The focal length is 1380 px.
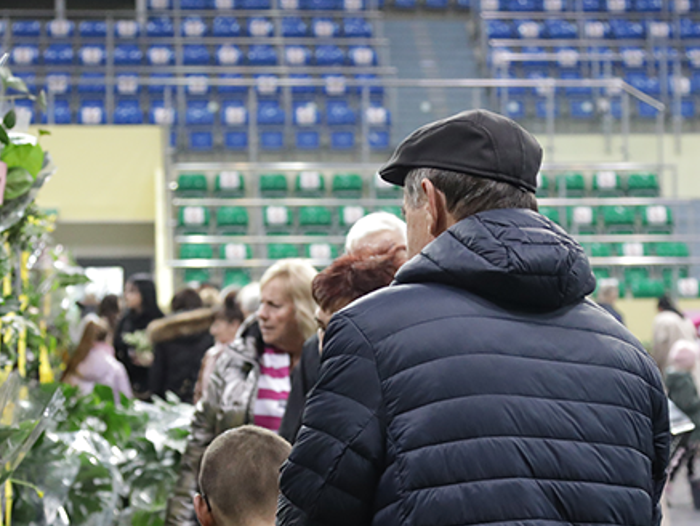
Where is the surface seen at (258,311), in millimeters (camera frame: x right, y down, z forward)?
(-229, 123, 3461)

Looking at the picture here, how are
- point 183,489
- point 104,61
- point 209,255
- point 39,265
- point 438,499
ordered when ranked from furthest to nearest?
point 104,61 > point 209,255 > point 39,265 > point 183,489 > point 438,499

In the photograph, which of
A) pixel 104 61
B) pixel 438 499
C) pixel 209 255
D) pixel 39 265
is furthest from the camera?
pixel 104 61

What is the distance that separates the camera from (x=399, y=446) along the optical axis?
1.51 m

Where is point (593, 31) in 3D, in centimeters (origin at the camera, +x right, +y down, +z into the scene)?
(297, -281, 1695)

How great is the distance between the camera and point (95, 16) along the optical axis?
18.1 metres

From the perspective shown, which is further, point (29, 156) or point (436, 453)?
point (29, 156)

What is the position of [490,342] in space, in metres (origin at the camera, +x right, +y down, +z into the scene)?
(0.16, 0.09, 1.56)

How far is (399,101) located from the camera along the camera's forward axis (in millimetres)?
16137

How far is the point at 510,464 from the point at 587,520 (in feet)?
0.39

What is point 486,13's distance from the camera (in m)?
17.0

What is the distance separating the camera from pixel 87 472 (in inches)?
164

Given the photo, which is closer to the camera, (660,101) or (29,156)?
(29,156)

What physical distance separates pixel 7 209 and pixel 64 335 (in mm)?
2148

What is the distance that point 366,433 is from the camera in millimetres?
1519

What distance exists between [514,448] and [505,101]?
13.9m

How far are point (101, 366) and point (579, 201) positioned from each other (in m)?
8.66

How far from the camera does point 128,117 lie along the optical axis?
15088mm

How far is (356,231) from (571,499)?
54.4 inches

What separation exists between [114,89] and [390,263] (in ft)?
43.9

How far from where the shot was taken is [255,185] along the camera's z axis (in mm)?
14395

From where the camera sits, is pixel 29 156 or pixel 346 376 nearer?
pixel 346 376

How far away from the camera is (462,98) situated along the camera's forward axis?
622 inches
